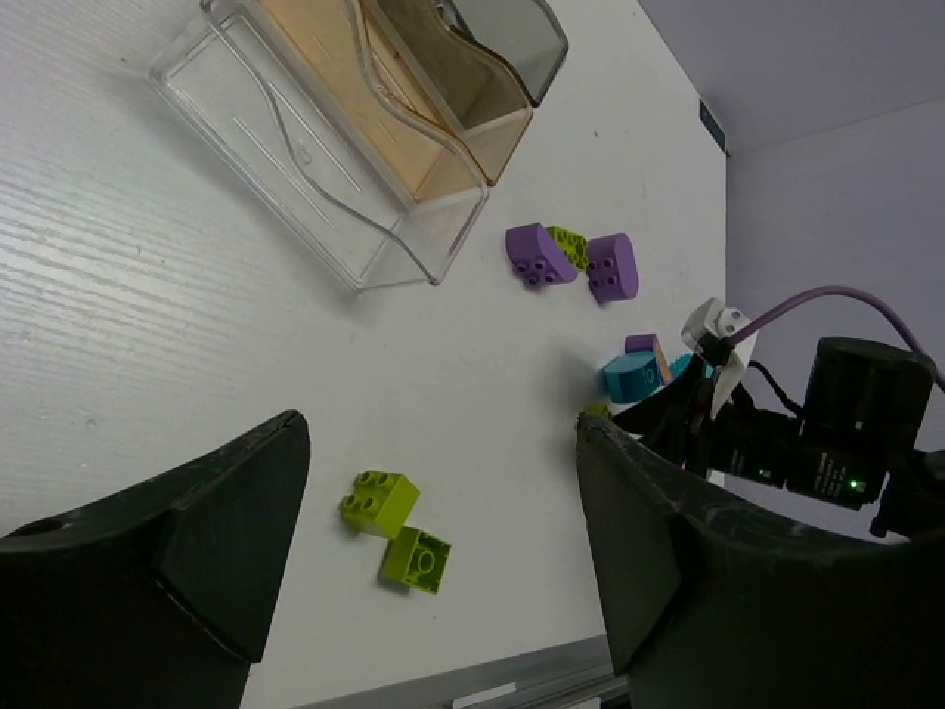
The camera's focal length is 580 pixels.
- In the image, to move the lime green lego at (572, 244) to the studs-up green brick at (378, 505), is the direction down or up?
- down
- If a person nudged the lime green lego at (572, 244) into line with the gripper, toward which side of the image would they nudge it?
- left
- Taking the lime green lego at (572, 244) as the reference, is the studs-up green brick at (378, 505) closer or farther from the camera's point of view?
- closer
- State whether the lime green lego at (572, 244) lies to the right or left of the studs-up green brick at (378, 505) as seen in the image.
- right
